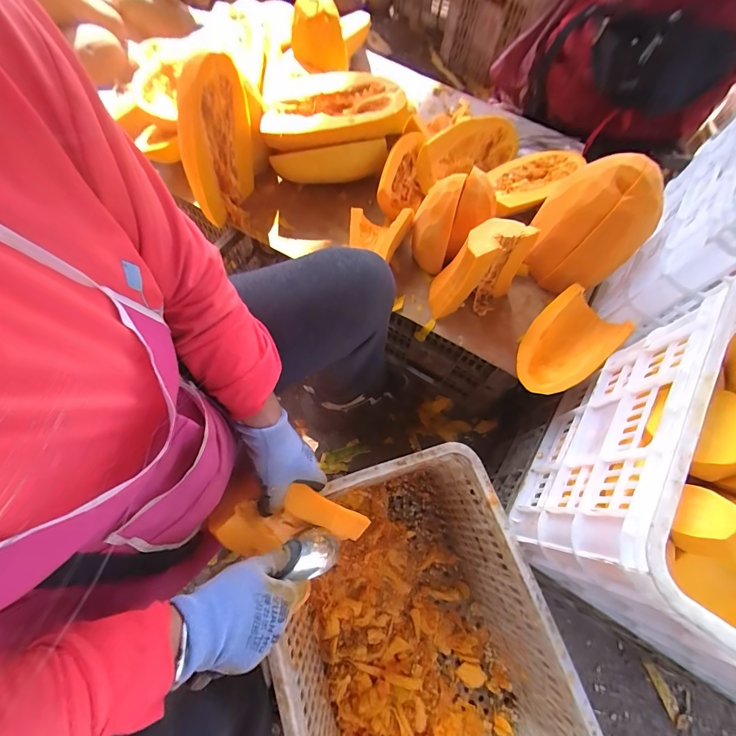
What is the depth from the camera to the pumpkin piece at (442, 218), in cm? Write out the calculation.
Edge pixels: (454, 174), (428, 273)
Real span across the line of sight ≈ 18.1 cm
Span in the image = √((454 - 428)² + (273 - 174)²) = 102 px
Focal length ≈ 370 px
Depth = focal length · real span / span in the image = 370 · 18.1 / 102 = 65.7 cm
